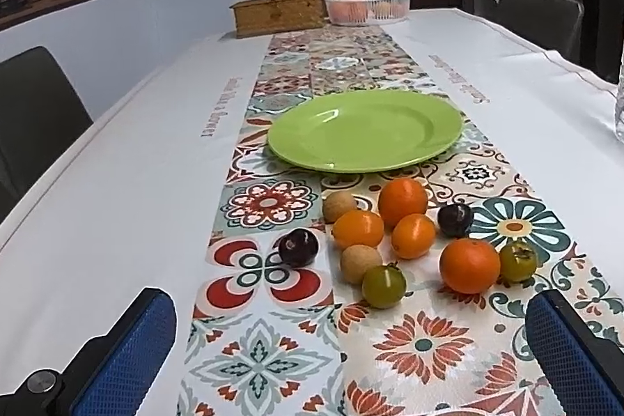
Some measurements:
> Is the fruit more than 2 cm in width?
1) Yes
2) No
1
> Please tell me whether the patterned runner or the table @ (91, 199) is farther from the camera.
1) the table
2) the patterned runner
1
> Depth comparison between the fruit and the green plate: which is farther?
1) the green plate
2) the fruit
1
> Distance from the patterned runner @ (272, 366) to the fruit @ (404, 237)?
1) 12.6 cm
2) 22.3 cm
1
